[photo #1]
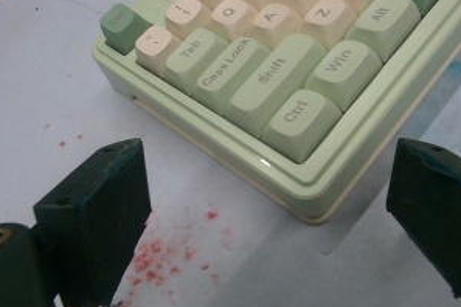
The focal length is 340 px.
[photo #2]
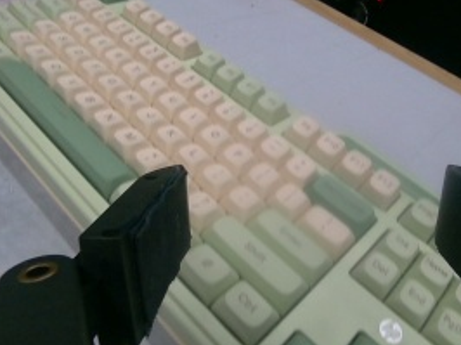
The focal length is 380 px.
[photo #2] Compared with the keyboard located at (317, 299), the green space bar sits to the left in the photo.
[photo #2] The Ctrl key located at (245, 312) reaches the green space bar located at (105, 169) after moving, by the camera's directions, 7cm to the left, 6cm up and 3cm forward.
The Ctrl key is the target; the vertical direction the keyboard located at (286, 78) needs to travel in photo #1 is down.
